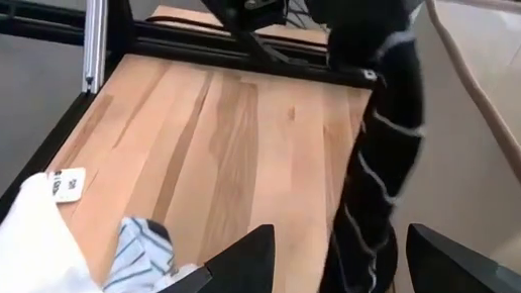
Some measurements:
To center the garment at (381, 136) on the tool axis, the gripper moves 0.7 centimeters to the right and 3.9 centimeters up.
The scene depth at the garment at (381, 136) is 7.7 centimeters.
